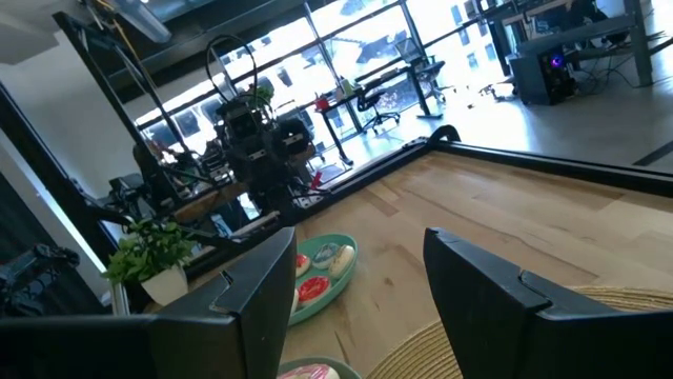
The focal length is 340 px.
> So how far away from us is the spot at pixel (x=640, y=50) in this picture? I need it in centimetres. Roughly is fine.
Roughly 269cm
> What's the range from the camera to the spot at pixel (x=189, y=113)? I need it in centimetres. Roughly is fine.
Roughly 448cm
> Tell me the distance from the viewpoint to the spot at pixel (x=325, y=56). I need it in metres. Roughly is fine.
Roughly 4.61m
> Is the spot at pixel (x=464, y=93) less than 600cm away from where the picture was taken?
Yes
